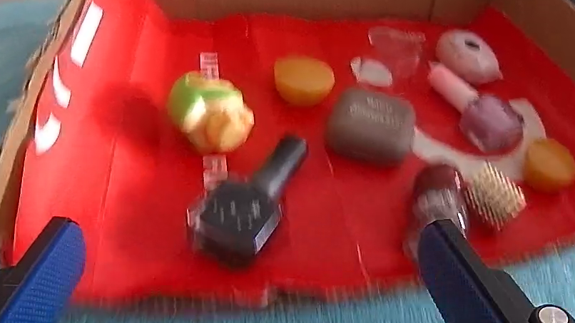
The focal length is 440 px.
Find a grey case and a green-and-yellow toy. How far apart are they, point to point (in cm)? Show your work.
Grey case: at (371, 126), depth ~ 23.2 cm
Green-and-yellow toy: at (210, 110), depth ~ 22.2 cm
Gap in the image plane ~ 8.6 cm
Depth gap = 23.2 - 22.2 = 1.0 cm
Total distance = sqrt(gap in the image plane**2 + depth gap**2) = sqrt(8.6**2 + 1.0**2) = 8.7 cm
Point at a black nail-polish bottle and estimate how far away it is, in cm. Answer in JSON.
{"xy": [246, 203], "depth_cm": 18.8}
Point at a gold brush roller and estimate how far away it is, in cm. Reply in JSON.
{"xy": [496, 197], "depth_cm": 19.2}
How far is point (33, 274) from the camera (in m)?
0.08
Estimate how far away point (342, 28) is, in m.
0.36
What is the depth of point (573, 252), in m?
0.19
